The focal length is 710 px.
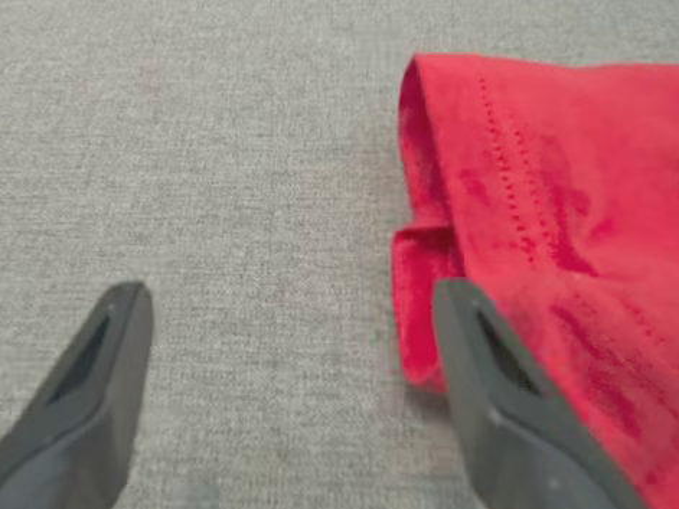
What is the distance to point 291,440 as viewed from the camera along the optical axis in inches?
5.62

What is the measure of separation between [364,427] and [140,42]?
6.45 inches

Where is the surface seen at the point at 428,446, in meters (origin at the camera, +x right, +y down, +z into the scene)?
(0.018, 0.038, 0.141)

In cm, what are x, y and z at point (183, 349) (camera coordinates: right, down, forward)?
(-3.5, 2.1, 15.7)

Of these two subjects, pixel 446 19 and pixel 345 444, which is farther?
pixel 446 19

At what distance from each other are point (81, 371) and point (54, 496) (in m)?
0.019

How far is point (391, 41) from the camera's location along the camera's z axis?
0.234 meters

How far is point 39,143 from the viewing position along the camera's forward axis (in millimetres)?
207

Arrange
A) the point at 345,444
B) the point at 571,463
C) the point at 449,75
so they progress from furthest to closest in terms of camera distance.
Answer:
1. the point at 449,75
2. the point at 345,444
3. the point at 571,463

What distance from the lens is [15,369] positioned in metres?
0.155

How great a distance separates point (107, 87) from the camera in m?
0.223

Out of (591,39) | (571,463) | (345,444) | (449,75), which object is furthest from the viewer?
(591,39)

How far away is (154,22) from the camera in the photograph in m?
0.252

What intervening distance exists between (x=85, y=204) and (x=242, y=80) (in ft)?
0.217

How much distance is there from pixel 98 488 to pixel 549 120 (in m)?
0.125

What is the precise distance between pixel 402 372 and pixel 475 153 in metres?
0.051

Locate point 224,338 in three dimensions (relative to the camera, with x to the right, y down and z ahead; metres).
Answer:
(-0.026, 0.019, 0.158)

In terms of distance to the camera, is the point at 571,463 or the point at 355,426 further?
the point at 355,426

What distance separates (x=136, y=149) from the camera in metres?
0.202

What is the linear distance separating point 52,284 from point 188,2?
0.138m

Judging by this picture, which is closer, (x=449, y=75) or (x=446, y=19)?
(x=449, y=75)

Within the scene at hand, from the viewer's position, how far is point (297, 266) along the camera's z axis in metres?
0.170

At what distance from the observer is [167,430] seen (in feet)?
0.475
